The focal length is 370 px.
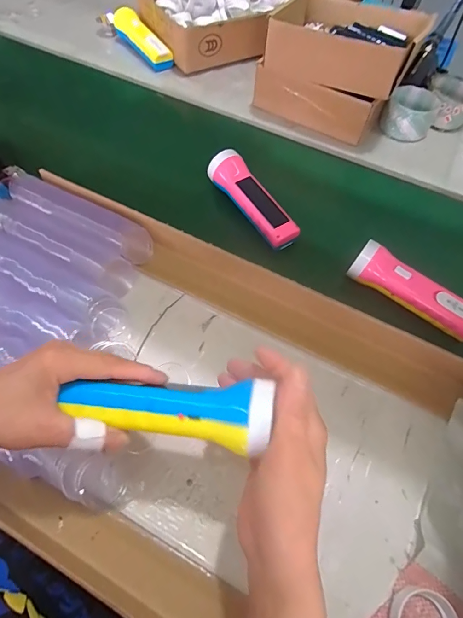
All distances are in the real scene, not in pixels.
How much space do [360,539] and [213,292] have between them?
0.978 feet

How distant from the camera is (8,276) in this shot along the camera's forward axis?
0.431 m

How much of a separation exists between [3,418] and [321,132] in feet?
2.012

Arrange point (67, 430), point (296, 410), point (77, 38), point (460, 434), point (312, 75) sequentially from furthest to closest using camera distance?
1. point (77, 38)
2. point (312, 75)
3. point (460, 434)
4. point (67, 430)
5. point (296, 410)

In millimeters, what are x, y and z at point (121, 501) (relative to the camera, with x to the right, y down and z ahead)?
(-104, 182, 347)

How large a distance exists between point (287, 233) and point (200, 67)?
0.436m

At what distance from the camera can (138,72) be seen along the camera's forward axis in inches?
27.28

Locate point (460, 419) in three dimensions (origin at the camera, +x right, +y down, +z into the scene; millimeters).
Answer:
(236, 114, 378)

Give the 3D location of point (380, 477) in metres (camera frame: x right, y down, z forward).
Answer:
(0.148, 0.167, 0.363)

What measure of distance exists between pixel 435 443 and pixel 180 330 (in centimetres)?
29.5

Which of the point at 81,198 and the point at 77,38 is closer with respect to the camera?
the point at 81,198

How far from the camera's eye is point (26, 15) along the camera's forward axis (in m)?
0.794

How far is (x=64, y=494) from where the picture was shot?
34.3cm

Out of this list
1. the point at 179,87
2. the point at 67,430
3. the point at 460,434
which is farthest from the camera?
the point at 179,87

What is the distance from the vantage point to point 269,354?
27.6 centimetres

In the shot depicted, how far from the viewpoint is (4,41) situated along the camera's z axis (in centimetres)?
78.6

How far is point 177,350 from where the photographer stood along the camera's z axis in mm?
420

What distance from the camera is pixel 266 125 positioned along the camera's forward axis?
0.647 m

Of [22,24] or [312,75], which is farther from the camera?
[22,24]

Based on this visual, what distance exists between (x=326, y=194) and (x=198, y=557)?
544mm

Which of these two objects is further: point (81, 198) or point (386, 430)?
point (81, 198)

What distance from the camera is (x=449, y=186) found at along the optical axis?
0.576m

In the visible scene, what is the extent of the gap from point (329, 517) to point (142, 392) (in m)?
0.230
